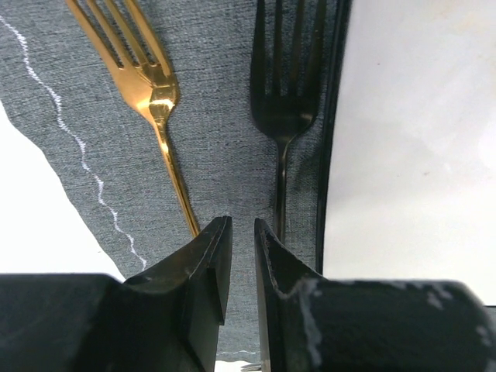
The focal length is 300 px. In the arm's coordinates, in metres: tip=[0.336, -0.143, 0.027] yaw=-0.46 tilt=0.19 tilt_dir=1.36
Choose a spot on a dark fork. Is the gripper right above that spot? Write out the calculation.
Dark fork: at (281, 116)
Spot straight below the gripper: (244, 204)
Error right in the picture ≈ 0.017 m
Error up in the picture ≈ 0.052 m
Picture right, in the arm's axes = (cos(yaw), sin(yaw)) = (cos(-0.46), sin(-0.46)) = (0.896, -0.444)
Picture up, in the arm's axes = (-sin(yaw), cos(yaw)) = (0.444, 0.896)
Move = error right * picture right + error up * picture up = 0.017 * (0.896, -0.444) + 0.052 * (0.444, 0.896) = (0.038, 0.039) m
Target = tip + move = (0.336, -0.143) + (0.038, 0.039) = (0.374, -0.104) m
Length of the move = sqrt(0.038^2 + 0.039^2) = 0.054 m
Lined up (within 0.02 m)? 0.054 >= 0.02, so no
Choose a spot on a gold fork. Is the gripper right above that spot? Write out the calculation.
Gold fork: at (147, 83)
Spot straight below the gripper: (244, 204)
Error right in the picture ≈ -0.036 m
Error up in the picture ≈ 0.065 m
Picture right, in the arm's axes = (cos(yaw), sin(yaw)) = (cos(-0.46), sin(-0.46)) = (0.896, -0.444)
Picture up, in the arm's axes = (-sin(yaw), cos(yaw)) = (0.444, 0.896)
Move = error right * picture right + error up * picture up = -0.036 * (0.896, -0.444) + 0.065 * (0.444, 0.896) = (-0.003, 0.074) m
Target = tip + move = (0.336, -0.143) + (-0.003, 0.074) = (0.333, -0.069) m
Length of the move = sqrt((-0.003)^2 + 0.074^2) = 0.074 m
Lined up (within 0.02 m)? 0.074 >= 0.02, so no
